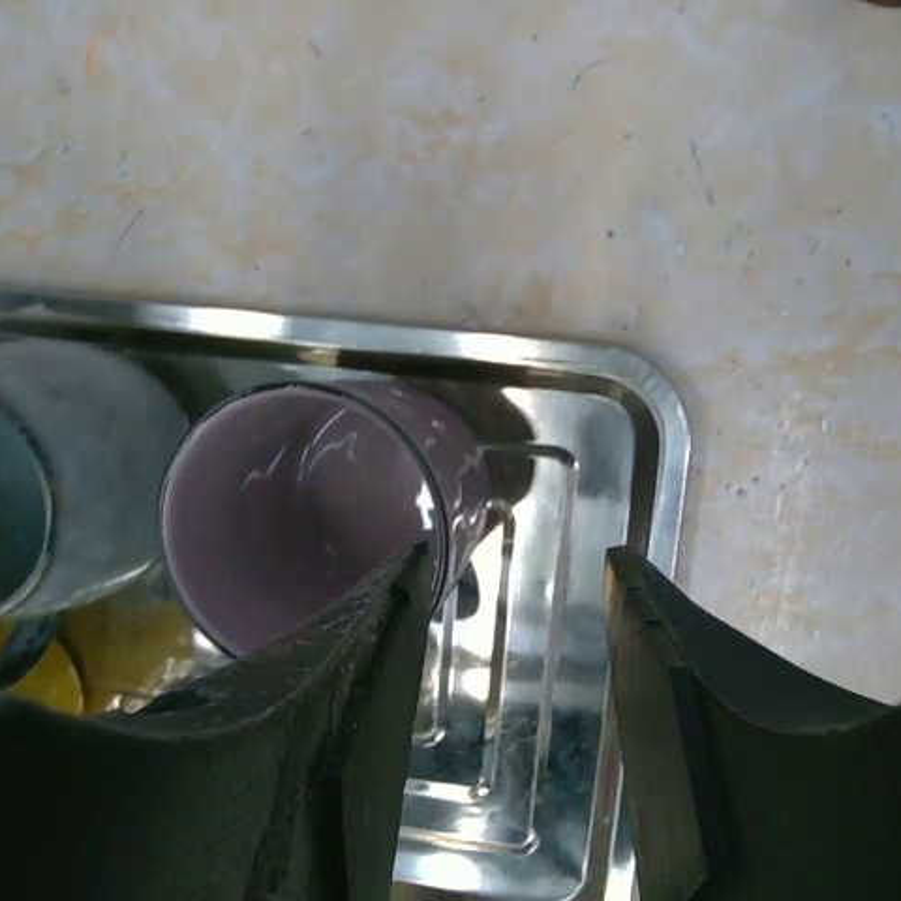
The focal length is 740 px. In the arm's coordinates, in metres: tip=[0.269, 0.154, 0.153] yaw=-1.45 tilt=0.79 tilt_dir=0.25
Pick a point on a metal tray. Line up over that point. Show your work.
Metal tray: at (513, 806)
Going straight down, the gripper lands at: (568, 477)
Offset right in the picture ≈ -0.022 m
Offset up in the picture ≈ -0.140 m
Picture right, in the arm's axes = (cos(yaw), sin(yaw)) = (cos(-1.45), sin(-1.45)) = (0.121, -0.993)
Picture up, in the arm's axes = (-sin(yaw), cos(yaw)) = (0.993, 0.121)
Move = offset right * picture right + offset up * picture up = -0.022 * (0.121, -0.993) + (-0.140) * (0.993, 0.121) = (-0.142, 0.005) m
New position = tip + move = (0.269, 0.154) + (-0.142, 0.005) = (0.127, 0.159) m
Length of the move = sqrt((-0.142)^2 + 0.005^2) = 0.142 m
Lined up to begin with (within 0.02 m)? 0.142 >= 0.02, so no
